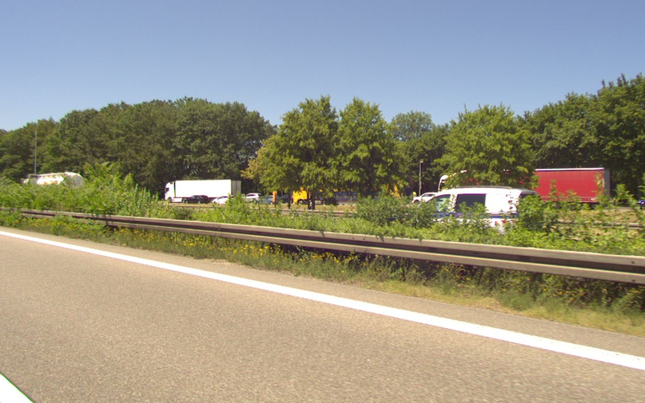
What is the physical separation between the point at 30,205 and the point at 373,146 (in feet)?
93.7

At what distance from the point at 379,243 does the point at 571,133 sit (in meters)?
52.9

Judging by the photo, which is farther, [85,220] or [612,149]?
[612,149]

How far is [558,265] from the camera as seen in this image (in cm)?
572

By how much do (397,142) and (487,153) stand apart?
12619 mm

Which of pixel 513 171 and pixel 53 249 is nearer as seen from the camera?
pixel 53 249

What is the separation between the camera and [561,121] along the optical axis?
182ft

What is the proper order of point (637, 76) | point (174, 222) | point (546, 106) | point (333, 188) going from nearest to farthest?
point (174, 222)
point (333, 188)
point (637, 76)
point (546, 106)

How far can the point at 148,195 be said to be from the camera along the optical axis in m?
15.5

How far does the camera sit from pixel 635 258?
509 centimetres

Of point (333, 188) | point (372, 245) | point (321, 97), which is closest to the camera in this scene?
point (372, 245)

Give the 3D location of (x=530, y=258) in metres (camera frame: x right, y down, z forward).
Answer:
(2.61, 0.70, 5.97)

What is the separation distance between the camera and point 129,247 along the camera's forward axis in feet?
39.7

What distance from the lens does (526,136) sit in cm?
3612

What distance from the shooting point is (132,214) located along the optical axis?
13629mm

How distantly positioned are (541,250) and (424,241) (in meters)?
1.64

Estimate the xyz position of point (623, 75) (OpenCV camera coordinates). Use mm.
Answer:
(32071, -12994, 49423)

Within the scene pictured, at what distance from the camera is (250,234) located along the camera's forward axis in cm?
984

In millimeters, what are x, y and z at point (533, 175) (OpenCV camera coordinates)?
(15796, -1866, 35348)

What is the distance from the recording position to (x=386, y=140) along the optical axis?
156ft

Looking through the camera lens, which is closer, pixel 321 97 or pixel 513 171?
pixel 513 171

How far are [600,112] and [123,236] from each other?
52514 millimetres

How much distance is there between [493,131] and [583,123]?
79.0 ft
